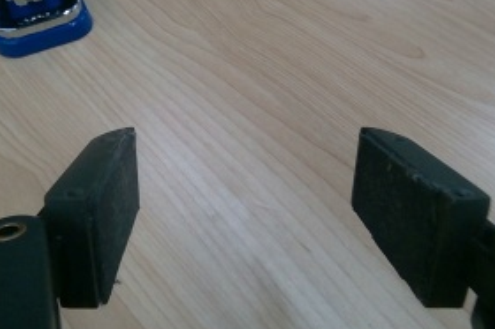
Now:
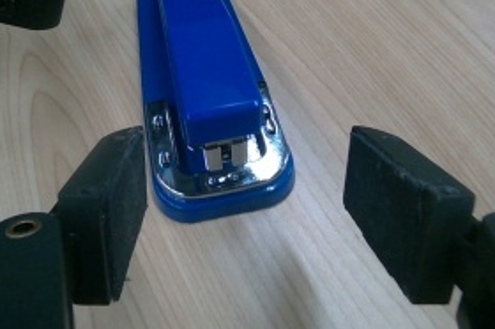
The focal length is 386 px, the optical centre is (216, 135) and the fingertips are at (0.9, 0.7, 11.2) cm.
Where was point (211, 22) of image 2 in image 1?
out of view
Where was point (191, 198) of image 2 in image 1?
[17, 36]
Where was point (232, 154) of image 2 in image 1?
out of view
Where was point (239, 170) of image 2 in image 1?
[44, 10]
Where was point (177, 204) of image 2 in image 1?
[7, 40]
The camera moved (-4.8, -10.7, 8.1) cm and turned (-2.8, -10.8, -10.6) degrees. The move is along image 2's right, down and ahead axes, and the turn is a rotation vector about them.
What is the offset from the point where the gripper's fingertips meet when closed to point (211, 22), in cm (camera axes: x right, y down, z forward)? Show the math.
Same point in image 1: out of view, so can't triangulate
Estimated depth ≈ 12.9 cm
Right of the camera = (x − centre x) × depth / focal length = (211 − 216) × 12.9 / 386 = -0.2 cm
Down from the camera = (y − centre y) × depth / focal length = (22 − 135) × 12.9 / 386 = -3.8 cm
From the fingertips = (right, down, depth) − fingertips = (-0.2, -3.8, 12.9) − (0.9, 0.7, 11.2) = (-1.1, -4.5, 1.7) cm
Would the fingertips close on that exact spot? no
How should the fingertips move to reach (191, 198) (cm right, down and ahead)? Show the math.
Same point in image 1: (17, 36)
Lens distortion: small
With the camera's turn undone = (17, 36) rotated by (2.8, 10.8, 10.6) degrees = (121, -3)
Shift in y = -3 − 198 = -201 px
Pixels from centre = -3 − 135 = -138 px
Depth = (focal length × move down − pixels from centre × move ahead) / shift = (386 × (-10.7) − (-138) × 8.1) / (-201) = (-4130.2 − (-1117.8)) / (-201) = -3012.4 / (-201) = 15.0 cm
Right of the camera = (x − centre x) × depth / focal length = (191 − 216) × 15.0 / 386 = -1.0 cm
Down from the camera = (y − centre y) × depth / focal length = (198 − 135) × 15.0 / 386 = 2.4 cm
From the fingertips = (right, down, depth) − fingertips = (-1.0, 2.4, 15.0) − (0.9, 0.7, 11.2) = (-1.9, 1.7, 3.8) cm
Would the fingertips close on that exact spot? no
